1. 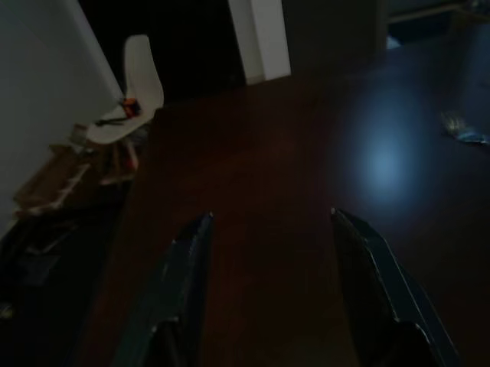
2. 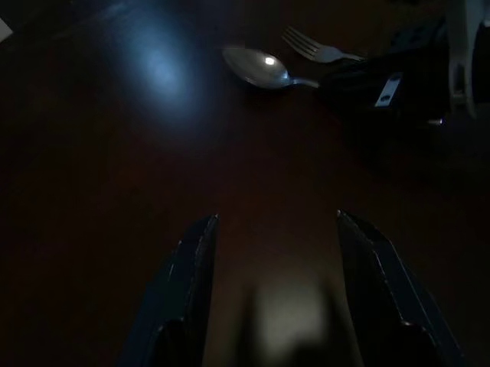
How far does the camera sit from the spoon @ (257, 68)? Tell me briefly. I'd estimate 10.4 in.
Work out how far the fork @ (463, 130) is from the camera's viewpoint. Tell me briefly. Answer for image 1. It's roughly 14.7 in from the lens.
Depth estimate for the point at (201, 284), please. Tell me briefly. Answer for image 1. Approximately 3.3 in.
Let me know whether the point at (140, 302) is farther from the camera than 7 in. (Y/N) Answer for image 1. N
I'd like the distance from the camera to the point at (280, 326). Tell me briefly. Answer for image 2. The depth is 6.8 in.
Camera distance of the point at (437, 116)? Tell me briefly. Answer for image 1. Approximately 16.0 in.
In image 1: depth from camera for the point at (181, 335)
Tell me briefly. Around 2.7 in.
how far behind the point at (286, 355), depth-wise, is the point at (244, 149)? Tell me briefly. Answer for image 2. 2.9 in.
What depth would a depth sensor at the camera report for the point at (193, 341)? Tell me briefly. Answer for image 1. Approximately 3.0 in.
